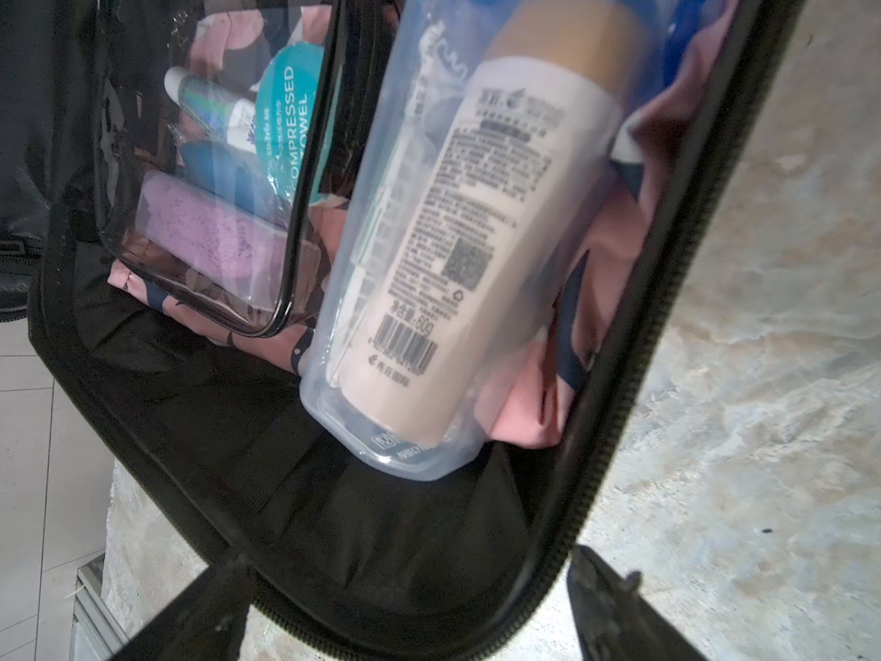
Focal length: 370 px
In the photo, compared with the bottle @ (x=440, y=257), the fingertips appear lower.
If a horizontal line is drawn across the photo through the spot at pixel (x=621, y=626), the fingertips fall above it.
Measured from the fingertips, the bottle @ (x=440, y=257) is 8cm away.
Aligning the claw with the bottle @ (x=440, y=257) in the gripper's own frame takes 1cm right and 6cm up.
